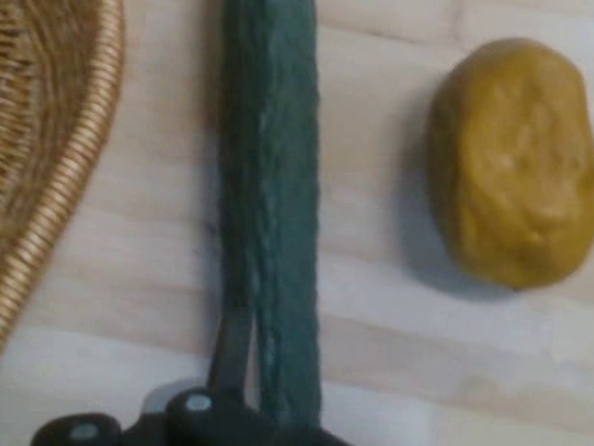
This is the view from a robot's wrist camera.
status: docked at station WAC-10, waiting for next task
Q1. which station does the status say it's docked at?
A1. it's docked at station WAC-10.

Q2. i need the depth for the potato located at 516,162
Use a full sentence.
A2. The distance between the camera and the potato located at 516,162 comes out to 30.6 centimetres.

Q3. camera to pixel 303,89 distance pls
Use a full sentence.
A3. In camera coordinates, pixel 303,89 has a depth of 32.9 centimetres.

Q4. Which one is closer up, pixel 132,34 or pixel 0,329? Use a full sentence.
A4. Out of pixel 132,34 and pixel 0,329, closest to the camera is pixel 0,329.

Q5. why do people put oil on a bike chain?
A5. oil cuts down friction and helps keep the chain from rusting.

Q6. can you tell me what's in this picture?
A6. a long green cucumber lies on a pale wooden surface between a woven basket and a yellowish-brown potato, with part of a black gripper at the bottom.

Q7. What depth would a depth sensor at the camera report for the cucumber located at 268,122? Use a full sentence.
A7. The cucumber located at 268,122 appears at a camera distance of 32.0 centimetres.

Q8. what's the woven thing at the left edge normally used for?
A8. holding or carrying things

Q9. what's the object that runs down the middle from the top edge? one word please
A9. cucumber

